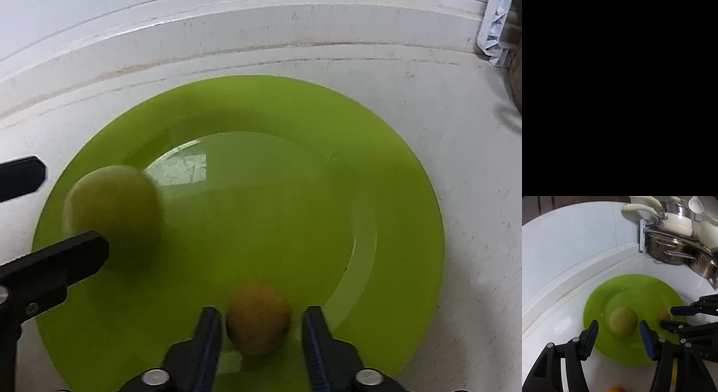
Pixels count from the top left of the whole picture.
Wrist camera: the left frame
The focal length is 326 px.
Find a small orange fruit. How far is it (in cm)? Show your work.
Position in the image: (258, 318)
Endpoints: (247, 286), (270, 352)
Size in the image = sqrt((270 - 247)^2 + (352 - 286)^2) = 70 px
Physical size: about 2.7 cm
Depth = focal length * physical size / size in the image = 326 * 2.7 / 70 = 12.6 cm
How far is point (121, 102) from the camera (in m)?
0.25
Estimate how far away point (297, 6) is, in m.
0.23
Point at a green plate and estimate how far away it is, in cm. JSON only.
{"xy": [388, 203], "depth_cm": 15.4}
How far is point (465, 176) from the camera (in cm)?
17.9
